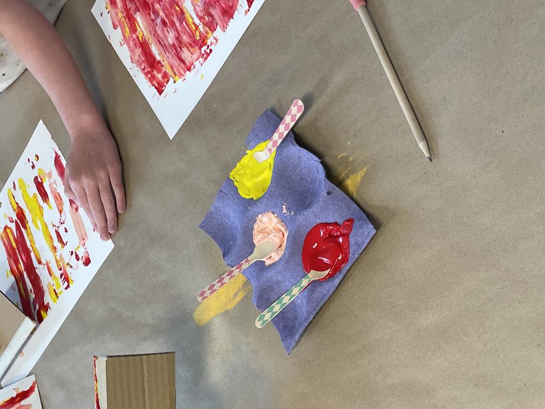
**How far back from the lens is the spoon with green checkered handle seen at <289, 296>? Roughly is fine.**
0.85 m

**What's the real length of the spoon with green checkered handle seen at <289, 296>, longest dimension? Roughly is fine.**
0.09 m

